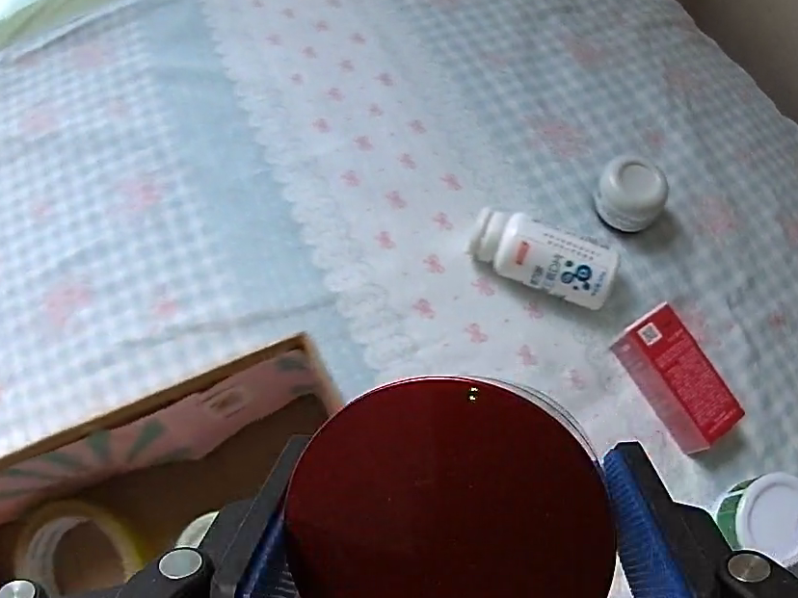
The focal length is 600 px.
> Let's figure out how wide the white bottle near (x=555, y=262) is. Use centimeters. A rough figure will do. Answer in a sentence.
In reality, the white bottle near (x=555, y=262) is 4 centimeters wide.
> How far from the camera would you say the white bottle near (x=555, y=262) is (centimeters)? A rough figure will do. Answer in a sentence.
Along the camera's viewing axis, the white bottle near (x=555, y=262) is 42 centimeters out.
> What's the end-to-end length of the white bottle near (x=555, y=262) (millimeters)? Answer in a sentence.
End to end, the white bottle near (x=555, y=262) spans about 106 millimeters.
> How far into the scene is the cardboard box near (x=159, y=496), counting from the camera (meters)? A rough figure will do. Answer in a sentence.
The cardboard box near (x=159, y=496) lies at roughly 0.35 meters from the camera.
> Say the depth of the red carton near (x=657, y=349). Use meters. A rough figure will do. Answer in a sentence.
In camera coordinates, the red carton near (x=657, y=349) has a depth of 0.40 meters.
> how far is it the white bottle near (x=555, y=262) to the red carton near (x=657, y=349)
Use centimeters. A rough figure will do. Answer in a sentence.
distance from the white bottle near (x=555, y=262) to the red carton near (x=657, y=349) is roughly 9 centimeters
